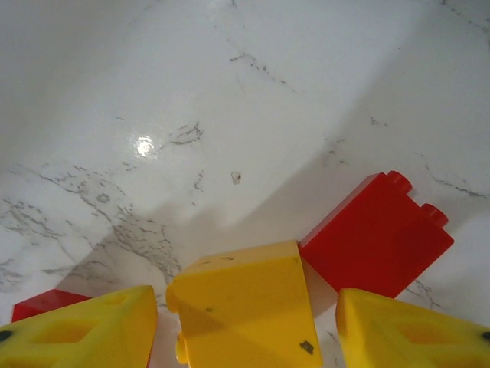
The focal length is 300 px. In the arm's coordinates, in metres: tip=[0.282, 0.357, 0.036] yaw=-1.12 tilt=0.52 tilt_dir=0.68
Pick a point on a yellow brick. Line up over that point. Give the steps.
Yellow brick: pixel (234, 284)
Spot straight below the gripper: (246, 302)
Offset right in the picture ≈ -0.003 m
Offset up in the picture ≈ 0.008 m
Picture right, in the arm's axes = (cos(yaw), sin(yaw)) = (cos(-1.12), sin(-1.12)) = (0.436, -0.900)
Picture up, in the arm's axes = (-sin(yaw), cos(yaw)) = (0.900, 0.436)
Move = offset right · picture right + offset up · picture up = -0.003 · (0.436, -0.900) + 0.008 · (0.900, 0.436) = (0.006, 0.006) m
Goal = tip + move = (0.282, 0.357) + (0.006, 0.006) = (0.288, 0.363) m
Distance to move = √(0.006² + 0.006²) = 0.008 m
Lined up before the move (within 0.02 m)? 0.008 < 0.02, so yes
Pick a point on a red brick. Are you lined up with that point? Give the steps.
Red brick: pixel (375, 234)
Spot straight below the gripper: (246, 302)
Offset right in the picture ≈ 0.040 m
Offset up in the picture ≈ 0.021 m
Picture right, in the arm's axes = (cos(yaw), sin(yaw)) = (cos(-1.12), sin(-1.12)) = (0.436, -0.900)
Picture up, in the arm's axes = (-sin(yaw), cos(yaw)) = (0.900, 0.436)
Move = offset right · picture right + offset up · picture up = 0.040 · (0.436, -0.900) + 0.021 · (0.900, 0.436) = (0.036, -0.027) m
Goal = tip + move = (0.282, 0.357) + (0.036, -0.027) = (0.318, 0.330) m
Distance to move = √(0.036² + (-0.027)²) = 0.045 m
Lined up (within 0.02 m)? 0.045 ≥ 0.02, so no
